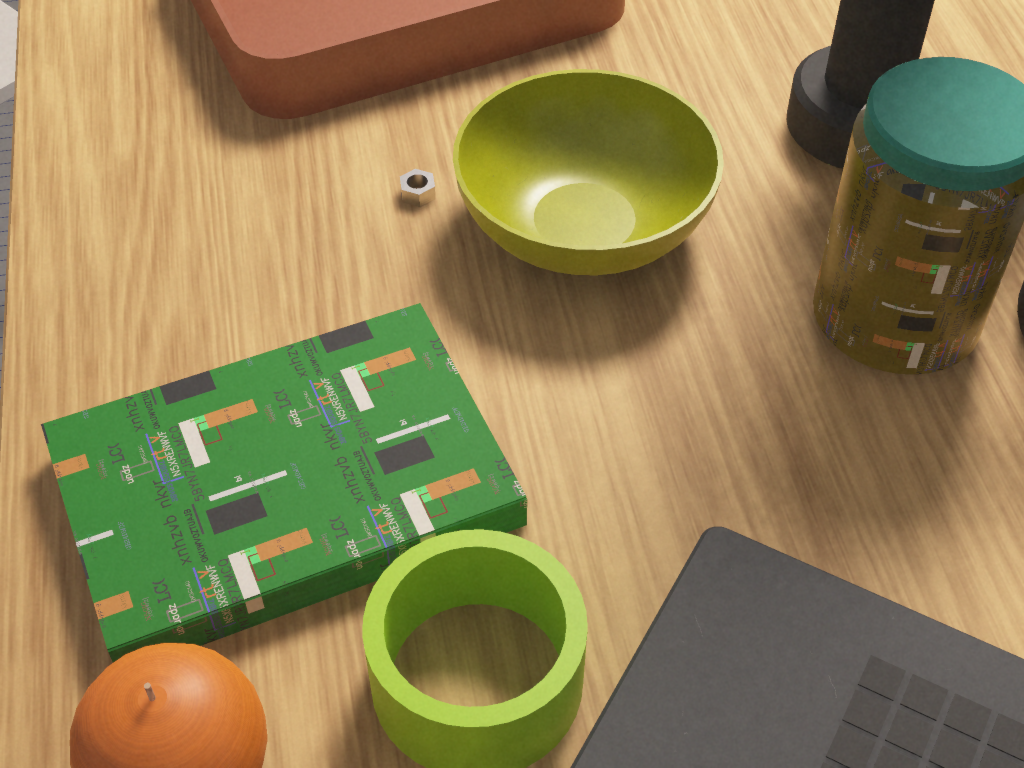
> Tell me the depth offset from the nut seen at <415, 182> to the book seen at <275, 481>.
-6.3 inches
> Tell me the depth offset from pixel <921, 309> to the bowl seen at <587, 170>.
5.4 inches
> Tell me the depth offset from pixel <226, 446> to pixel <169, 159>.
6.5 inches
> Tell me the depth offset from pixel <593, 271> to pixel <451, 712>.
-7.1 inches
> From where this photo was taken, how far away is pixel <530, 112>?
32.6 inches
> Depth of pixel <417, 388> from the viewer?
27.9 inches
